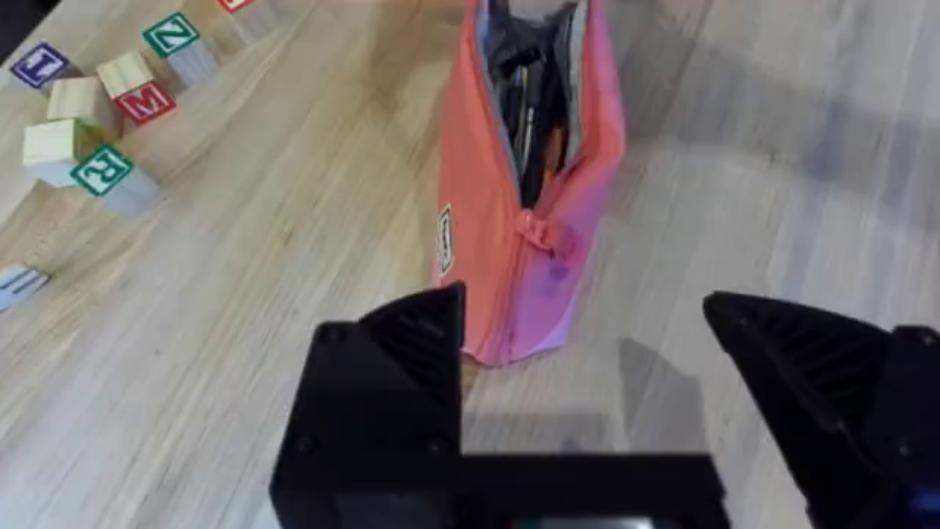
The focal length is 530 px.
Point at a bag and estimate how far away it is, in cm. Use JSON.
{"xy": [517, 225], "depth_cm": 24.4}
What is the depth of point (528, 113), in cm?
33.6
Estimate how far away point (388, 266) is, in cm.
33.8
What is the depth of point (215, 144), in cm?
37.0
